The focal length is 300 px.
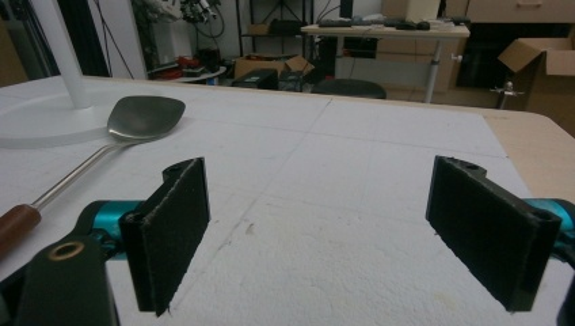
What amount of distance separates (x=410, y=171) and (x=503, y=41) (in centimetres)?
244.1

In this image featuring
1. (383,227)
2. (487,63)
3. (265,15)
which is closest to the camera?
(383,227)

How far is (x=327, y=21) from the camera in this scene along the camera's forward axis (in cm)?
166.5

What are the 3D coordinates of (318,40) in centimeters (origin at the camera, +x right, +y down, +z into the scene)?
(31.1, -124.2, 298.7)

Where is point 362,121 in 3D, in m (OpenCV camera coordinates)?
(0.091, -0.050, 0.357)

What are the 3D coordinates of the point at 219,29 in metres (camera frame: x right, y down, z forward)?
(-0.793, -1.545, 3.407)

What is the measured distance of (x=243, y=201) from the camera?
0.724ft

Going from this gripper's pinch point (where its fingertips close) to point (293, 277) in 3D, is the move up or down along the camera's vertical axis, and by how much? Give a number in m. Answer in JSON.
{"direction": "down", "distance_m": 0.056}

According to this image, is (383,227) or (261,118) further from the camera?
(261,118)

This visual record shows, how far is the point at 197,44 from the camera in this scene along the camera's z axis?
337.6 cm

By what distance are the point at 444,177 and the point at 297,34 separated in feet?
10.199

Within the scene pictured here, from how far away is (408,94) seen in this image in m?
2.236

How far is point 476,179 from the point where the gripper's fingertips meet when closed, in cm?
5.4

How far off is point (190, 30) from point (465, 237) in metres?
3.496

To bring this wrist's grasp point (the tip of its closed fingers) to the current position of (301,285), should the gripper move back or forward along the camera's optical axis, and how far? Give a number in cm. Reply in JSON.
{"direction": "forward", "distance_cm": 4.3}

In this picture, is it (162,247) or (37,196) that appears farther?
(37,196)

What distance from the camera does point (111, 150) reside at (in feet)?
0.953

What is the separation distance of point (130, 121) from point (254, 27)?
3.105 meters

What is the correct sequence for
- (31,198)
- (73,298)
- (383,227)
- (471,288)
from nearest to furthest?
(73,298), (471,288), (383,227), (31,198)

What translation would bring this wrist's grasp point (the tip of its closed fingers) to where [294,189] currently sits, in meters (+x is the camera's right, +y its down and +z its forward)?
(-0.003, 0.015, 0.122)

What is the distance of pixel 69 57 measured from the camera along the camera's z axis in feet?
1.184

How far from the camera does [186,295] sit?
0.495ft

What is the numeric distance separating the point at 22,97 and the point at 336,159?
533mm

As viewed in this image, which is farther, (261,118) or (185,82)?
(185,82)

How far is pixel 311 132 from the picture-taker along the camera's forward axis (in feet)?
1.088

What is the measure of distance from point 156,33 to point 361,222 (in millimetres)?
3206

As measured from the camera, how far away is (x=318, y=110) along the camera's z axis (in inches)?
15.54
